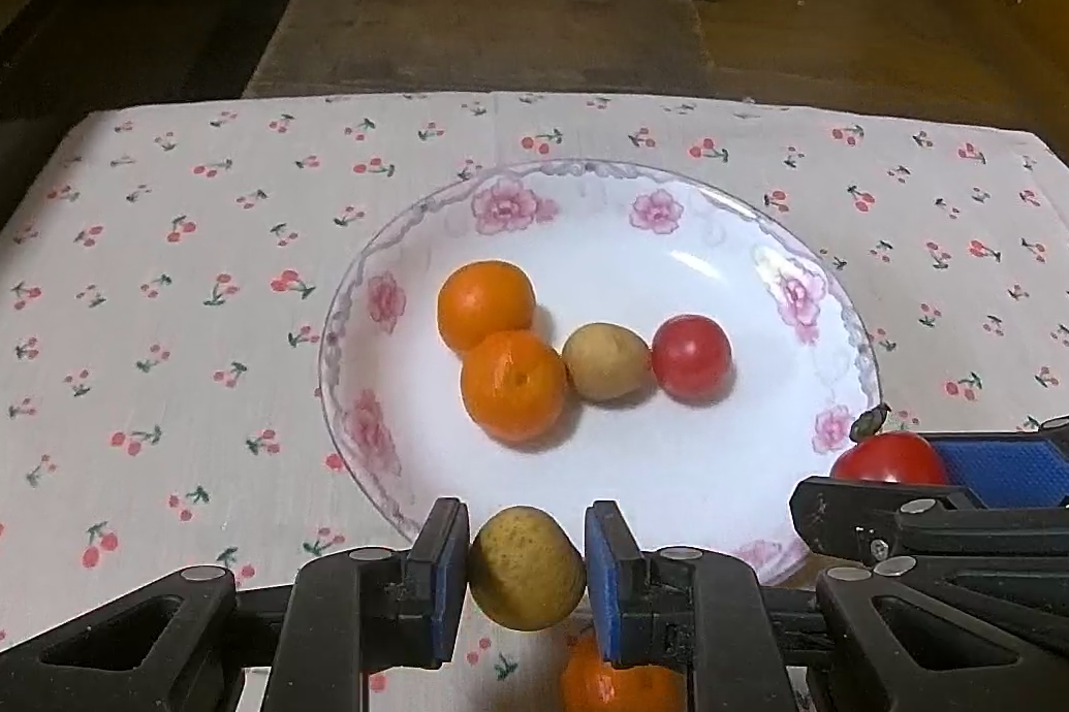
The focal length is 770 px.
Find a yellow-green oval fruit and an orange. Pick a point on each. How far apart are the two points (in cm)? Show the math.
Yellow-green oval fruit: pixel (523, 559), depth ≈ 14.5 cm
Orange: pixel (511, 374), depth ≈ 23.8 cm
Offset in the image plane ≈ 3.3 cm
Depth offset = 23.8 − 14.5 = 9.3 cm
Straight-line distance = √(offset in the image plane² + depth offset²) = √(3.3² + 9.3²) = 9.9 cm
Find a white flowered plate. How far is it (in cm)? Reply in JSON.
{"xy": [637, 248], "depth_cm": 30.7}
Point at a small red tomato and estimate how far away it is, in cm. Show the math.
Pixel: (689, 346)
Edge pixels: (692, 315), (692, 400)
Size in the image = 400 − 315 = 85 px
Physical size ≈ 2.9 cm
Distance from the camera = focal length × physical size ÷ size in the image = 770 × 2.9 ÷ 85 = 26.3 cm
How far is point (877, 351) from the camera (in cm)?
29.5
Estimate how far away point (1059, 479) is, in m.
0.141
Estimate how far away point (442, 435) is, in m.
0.251
